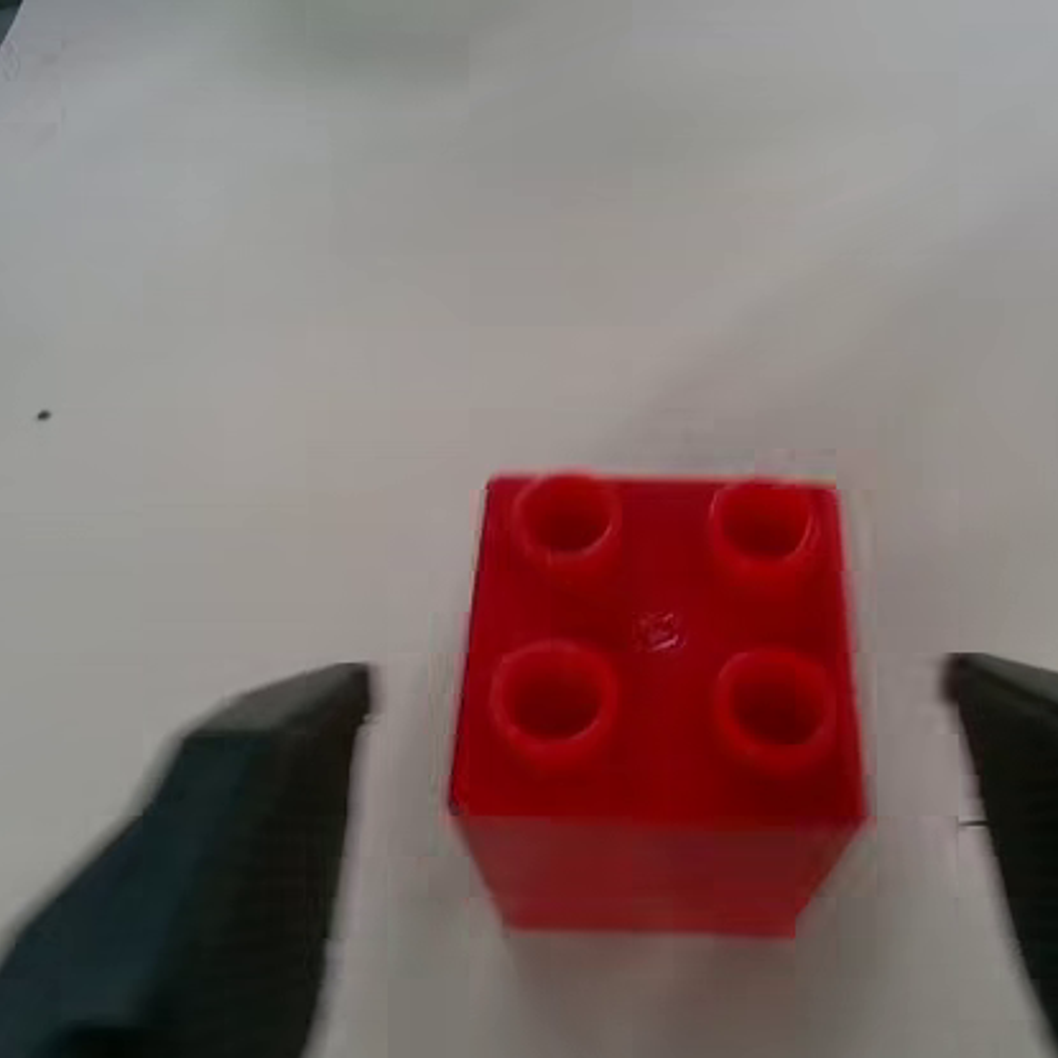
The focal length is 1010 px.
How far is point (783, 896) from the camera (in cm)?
10.2
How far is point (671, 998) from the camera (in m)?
0.111
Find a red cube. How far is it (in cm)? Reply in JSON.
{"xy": [659, 697], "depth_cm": 9.3}
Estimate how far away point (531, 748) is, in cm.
8.7
